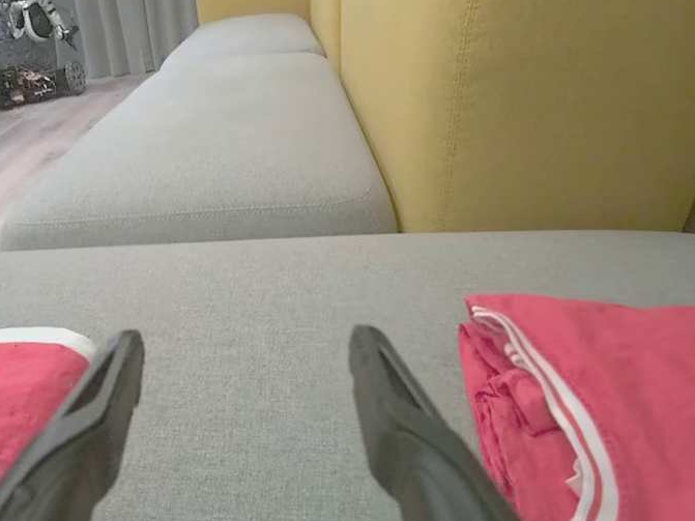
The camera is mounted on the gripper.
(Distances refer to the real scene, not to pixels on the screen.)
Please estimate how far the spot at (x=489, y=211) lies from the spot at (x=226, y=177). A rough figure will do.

334 millimeters

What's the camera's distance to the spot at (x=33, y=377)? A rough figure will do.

255 millimeters

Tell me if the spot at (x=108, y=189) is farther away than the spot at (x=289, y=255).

yep

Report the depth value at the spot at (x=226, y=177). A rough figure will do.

696 millimeters

